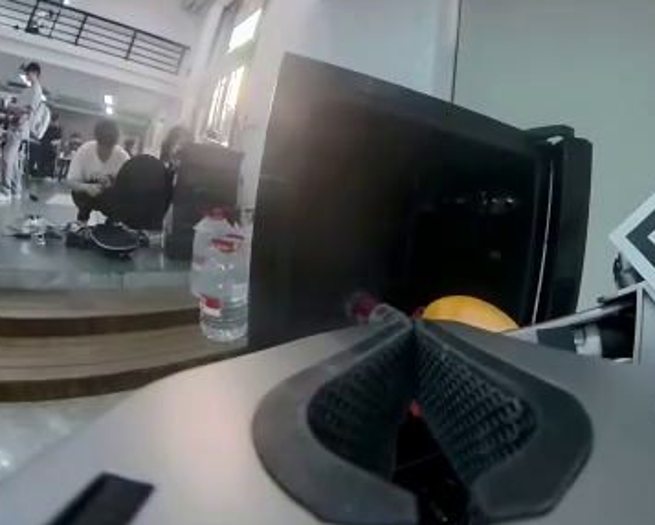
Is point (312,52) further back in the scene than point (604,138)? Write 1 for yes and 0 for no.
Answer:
1
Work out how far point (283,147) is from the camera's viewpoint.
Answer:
Around 0.24 m.
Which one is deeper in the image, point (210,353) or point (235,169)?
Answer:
Point (235,169) is the farther one.
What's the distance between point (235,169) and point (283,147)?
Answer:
It comes to 2.36 m.
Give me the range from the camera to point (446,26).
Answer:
I'd estimate 1.20 m.
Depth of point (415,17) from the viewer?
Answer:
About 1.26 m.
